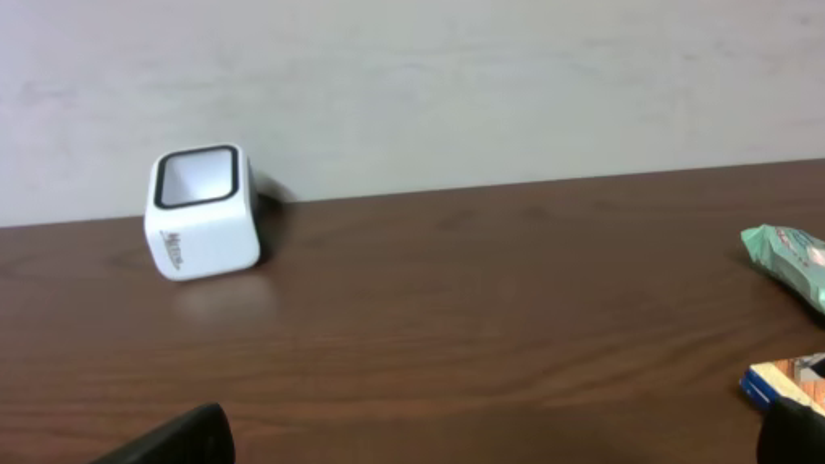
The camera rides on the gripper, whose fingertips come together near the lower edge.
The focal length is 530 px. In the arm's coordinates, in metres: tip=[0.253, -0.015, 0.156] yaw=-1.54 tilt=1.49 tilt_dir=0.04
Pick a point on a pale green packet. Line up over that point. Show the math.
Pale green packet: pixel (808, 262)
Where the gripper would land: below the picture
Offset right in the picture ≈ 0.231 m
Offset up in the picture ≈ 0.277 m
Picture right, in the arm's axes = (cos(yaw), sin(yaw)) = (cos(-1.54), sin(-1.54)) = (0.031, -1.000)
Picture up, in the arm's axes = (-sin(yaw), cos(yaw)) = (1.000, 0.031)
Move = offset right × picture right + offset up × picture up = 0.231 × (0.031, -1.000) + 0.277 × (1.000, 0.031) = (0.284, -0.222) m
New position = tip + move = (0.253, -0.015) + (0.284, -0.222) = (0.537, -0.237) m
Length of the move = √(0.284² + (-0.222)²) = 0.360 m
Lined up already (within 0.02 m)? 0.360 ≥ 0.02, so no
